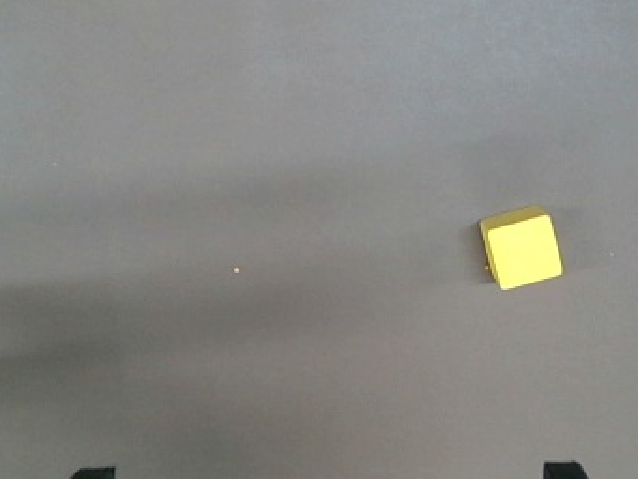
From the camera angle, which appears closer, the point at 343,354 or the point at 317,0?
the point at 317,0

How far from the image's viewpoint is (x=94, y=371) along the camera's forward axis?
64.5 centimetres

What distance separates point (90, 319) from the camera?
2.087 feet

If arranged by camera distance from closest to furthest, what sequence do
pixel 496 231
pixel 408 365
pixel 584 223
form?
pixel 496 231, pixel 584 223, pixel 408 365

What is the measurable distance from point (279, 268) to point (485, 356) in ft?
0.620

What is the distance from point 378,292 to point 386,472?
16.2 centimetres

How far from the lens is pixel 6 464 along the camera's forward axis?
67.0 cm

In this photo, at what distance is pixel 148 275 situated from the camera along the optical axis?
62.3 centimetres

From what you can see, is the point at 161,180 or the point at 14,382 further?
the point at 14,382

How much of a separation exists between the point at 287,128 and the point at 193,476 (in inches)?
12.49

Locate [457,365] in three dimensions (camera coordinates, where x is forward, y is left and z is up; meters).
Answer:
(0.612, -0.118, -0.107)

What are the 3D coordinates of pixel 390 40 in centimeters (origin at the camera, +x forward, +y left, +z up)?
(56.5, -5.7, 15.8)

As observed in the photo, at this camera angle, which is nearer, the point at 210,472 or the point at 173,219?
the point at 173,219

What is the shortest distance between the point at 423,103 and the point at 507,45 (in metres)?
0.080

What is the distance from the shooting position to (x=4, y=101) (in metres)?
0.606

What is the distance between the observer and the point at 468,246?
1.941ft

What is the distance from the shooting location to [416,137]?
579 mm

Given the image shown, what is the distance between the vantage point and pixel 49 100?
0.603 m

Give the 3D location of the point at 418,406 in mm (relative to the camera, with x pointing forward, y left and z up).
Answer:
(623, -86, -144)

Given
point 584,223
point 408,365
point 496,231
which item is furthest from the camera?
point 408,365

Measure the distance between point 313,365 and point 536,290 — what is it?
198 millimetres

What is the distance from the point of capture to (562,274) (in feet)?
1.930

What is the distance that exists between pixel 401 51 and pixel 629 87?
0.184 m
